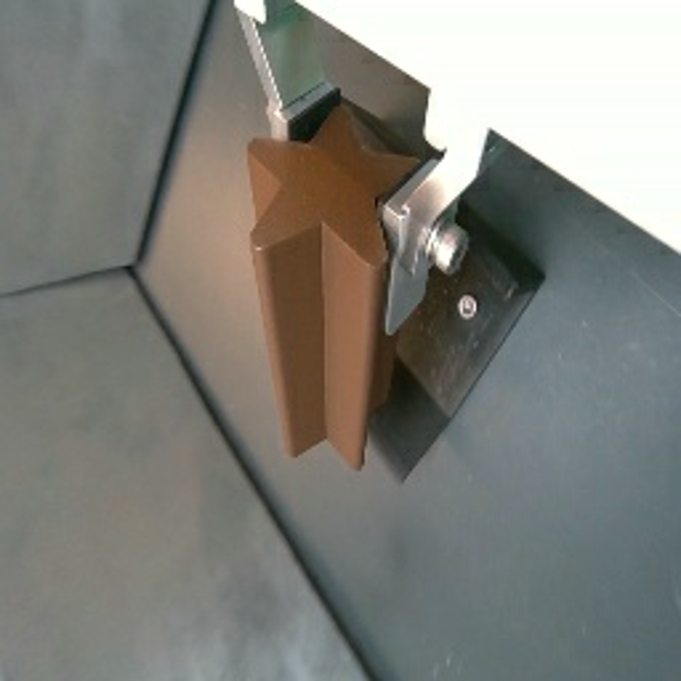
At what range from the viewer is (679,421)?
0.19m

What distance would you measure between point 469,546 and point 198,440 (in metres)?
0.22

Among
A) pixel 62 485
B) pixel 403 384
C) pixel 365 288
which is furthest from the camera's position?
pixel 62 485

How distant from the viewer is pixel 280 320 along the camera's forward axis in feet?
0.41

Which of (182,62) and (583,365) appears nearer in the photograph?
(583,365)

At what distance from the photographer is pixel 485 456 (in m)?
0.24

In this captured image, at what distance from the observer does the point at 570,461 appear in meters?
0.21

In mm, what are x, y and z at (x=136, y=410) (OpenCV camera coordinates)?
(-172, 47, 362)

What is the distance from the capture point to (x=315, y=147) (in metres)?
0.13

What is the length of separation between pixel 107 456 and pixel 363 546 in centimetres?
22.3

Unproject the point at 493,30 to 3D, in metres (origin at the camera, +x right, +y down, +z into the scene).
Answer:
(0.026, -0.037, 0.066)

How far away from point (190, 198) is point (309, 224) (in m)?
0.28

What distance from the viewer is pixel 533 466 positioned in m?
0.22

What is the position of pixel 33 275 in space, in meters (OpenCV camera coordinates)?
(-0.297, -0.048, 0.407)

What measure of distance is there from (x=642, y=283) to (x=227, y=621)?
302mm

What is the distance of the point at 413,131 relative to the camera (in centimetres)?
24.4

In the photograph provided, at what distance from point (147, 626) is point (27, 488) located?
5.56 inches

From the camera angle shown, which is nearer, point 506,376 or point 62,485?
point 506,376

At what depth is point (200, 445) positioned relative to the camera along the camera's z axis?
0.35 metres

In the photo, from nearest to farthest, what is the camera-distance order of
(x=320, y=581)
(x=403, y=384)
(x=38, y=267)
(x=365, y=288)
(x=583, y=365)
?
(x=365, y=288) → (x=583, y=365) → (x=403, y=384) → (x=320, y=581) → (x=38, y=267)

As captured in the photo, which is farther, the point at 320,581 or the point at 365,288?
the point at 320,581

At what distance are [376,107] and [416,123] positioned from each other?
2.8 centimetres

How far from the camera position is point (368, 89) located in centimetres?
25.7
